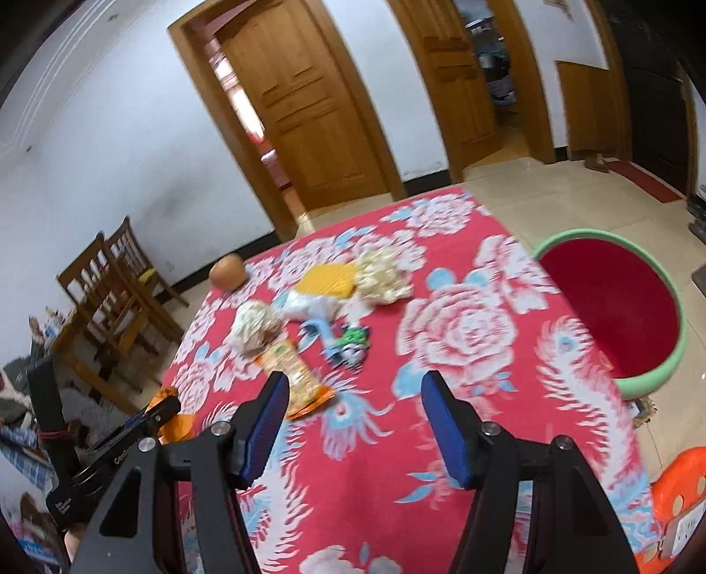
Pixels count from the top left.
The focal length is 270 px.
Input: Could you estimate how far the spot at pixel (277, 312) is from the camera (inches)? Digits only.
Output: 14.3
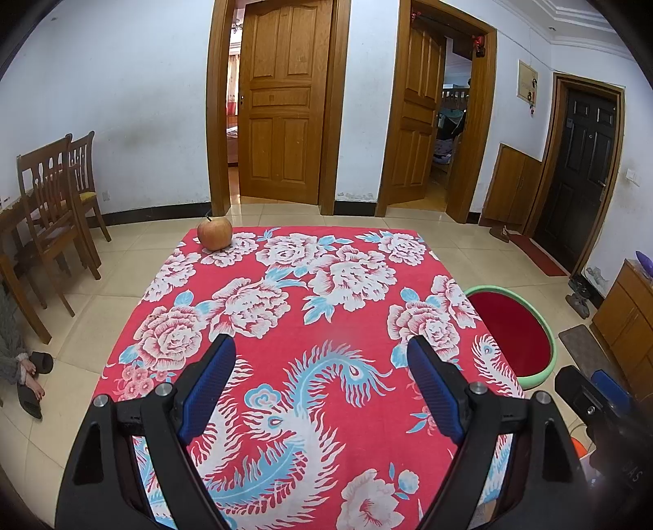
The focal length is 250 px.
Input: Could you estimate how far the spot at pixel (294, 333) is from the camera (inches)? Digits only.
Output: 12.3
